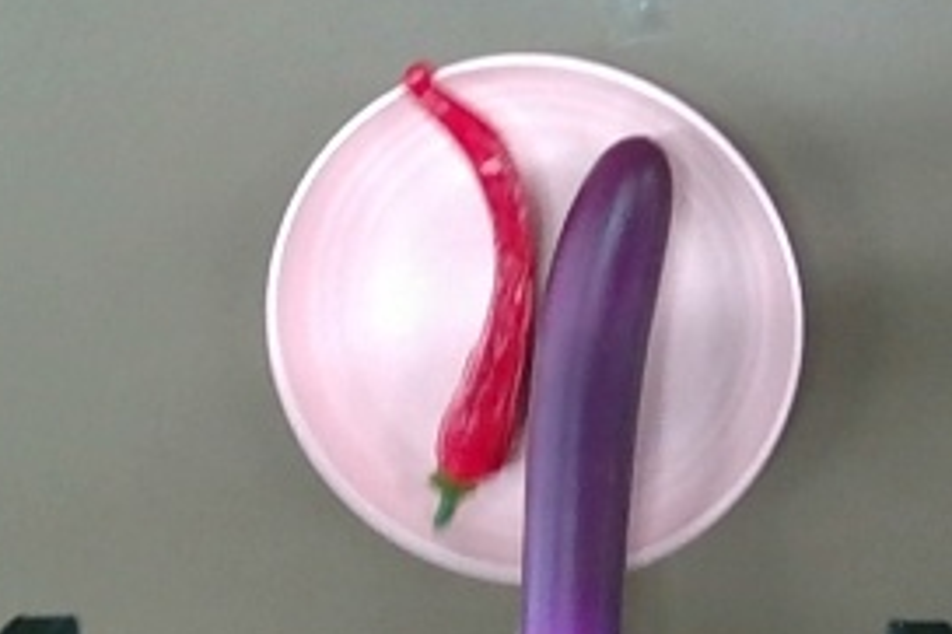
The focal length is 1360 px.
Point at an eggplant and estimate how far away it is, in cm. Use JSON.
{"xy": [600, 313], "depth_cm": 47.6}
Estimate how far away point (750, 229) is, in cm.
49.5
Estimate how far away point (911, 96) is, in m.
0.494
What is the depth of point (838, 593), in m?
0.522
